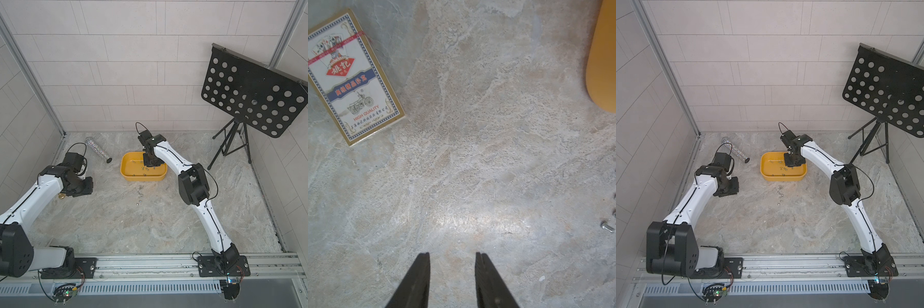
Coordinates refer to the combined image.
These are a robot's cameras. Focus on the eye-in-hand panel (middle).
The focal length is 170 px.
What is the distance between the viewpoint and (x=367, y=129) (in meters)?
0.15

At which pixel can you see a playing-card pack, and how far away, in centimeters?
(346, 77), 14.1 centimeters

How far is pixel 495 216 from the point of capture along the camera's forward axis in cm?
20.0

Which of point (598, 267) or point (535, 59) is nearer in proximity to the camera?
point (535, 59)

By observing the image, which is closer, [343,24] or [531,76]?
[343,24]

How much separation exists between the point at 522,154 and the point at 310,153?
21.6 cm

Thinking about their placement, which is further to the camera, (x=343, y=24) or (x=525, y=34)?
(x=525, y=34)

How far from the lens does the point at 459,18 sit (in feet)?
0.53

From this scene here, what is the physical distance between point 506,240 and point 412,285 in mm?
165

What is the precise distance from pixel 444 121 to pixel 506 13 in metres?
0.11

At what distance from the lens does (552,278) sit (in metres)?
0.23

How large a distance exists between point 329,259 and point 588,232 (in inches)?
12.15

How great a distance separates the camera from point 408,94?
0.546 ft

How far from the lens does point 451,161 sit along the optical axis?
18.3cm

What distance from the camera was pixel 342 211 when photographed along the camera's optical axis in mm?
175

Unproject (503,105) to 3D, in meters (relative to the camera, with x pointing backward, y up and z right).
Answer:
(-0.180, 0.046, 0.042)

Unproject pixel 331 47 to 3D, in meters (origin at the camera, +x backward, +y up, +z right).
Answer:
(-0.136, 0.080, -0.105)

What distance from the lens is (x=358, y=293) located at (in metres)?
0.19
